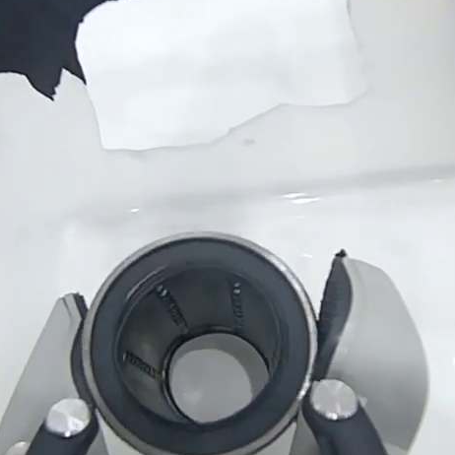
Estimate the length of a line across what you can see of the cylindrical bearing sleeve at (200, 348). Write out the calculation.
Physical span ≈ 5.1 cm
Edges: (80, 353), (313, 345)
Span in the image = sqrt((313 - 80)^2 + (353 - 345)^2) = 233 px
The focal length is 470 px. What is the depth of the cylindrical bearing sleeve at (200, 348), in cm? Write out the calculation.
Distance = focal length * physical span / span in the image = 470 * 5.1 / 233 = 10.3 cm
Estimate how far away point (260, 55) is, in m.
0.119
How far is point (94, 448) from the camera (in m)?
0.086
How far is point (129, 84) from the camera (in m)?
0.126
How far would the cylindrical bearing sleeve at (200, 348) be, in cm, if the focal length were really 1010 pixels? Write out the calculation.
Distance = focal length * physical span / span in the image = 1010 * 5.1 / 233 = 22.1 cm
